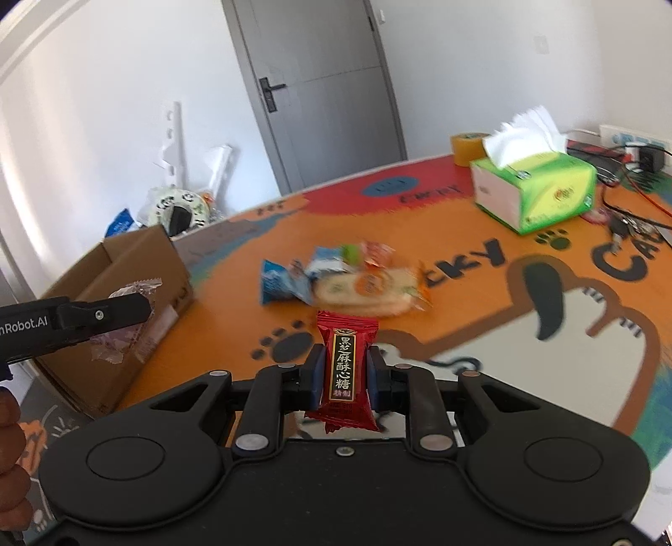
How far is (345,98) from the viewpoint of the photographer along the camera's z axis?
1.708m

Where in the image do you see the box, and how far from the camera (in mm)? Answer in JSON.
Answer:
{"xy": [139, 269], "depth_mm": 263}

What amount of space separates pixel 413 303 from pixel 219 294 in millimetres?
225

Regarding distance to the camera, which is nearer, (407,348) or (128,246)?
(407,348)

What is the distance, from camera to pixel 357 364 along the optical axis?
0.122 metres

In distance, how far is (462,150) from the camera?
0.495 metres

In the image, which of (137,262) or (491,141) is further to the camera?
(491,141)

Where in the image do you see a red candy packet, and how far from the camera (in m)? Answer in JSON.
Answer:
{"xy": [345, 370], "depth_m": 0.120}

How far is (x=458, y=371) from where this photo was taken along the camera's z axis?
0.610 ft

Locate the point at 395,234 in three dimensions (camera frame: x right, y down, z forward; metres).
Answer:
(0.057, -0.048, 0.353)

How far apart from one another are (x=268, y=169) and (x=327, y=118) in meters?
0.480

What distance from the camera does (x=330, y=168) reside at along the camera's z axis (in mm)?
1924

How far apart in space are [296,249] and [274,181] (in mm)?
1645

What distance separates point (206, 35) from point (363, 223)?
1.848 m

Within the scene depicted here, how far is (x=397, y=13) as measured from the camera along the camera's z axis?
1167 millimetres

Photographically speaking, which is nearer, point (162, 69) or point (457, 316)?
point (457, 316)

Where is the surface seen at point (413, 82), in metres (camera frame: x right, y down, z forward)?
(0.357, -1.025, 1.408)

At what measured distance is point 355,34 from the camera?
1.497 metres

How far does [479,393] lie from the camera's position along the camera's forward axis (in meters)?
0.076
